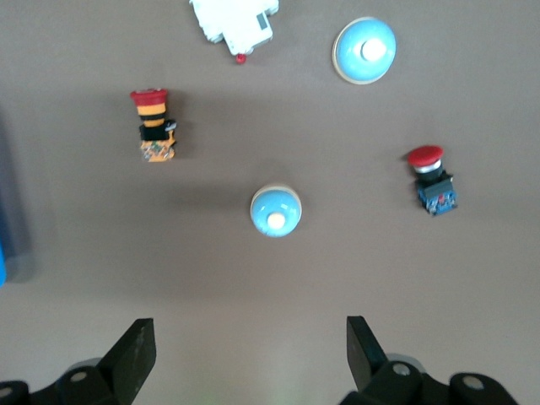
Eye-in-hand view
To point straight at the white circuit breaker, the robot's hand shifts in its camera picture up.
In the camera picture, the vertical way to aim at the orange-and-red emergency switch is up.
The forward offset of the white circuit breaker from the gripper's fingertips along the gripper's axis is 173 millimetres.
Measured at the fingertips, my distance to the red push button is 300 millimetres.
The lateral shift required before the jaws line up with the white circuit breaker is 24 millimetres left.
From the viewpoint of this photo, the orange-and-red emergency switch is 355 millimetres away.
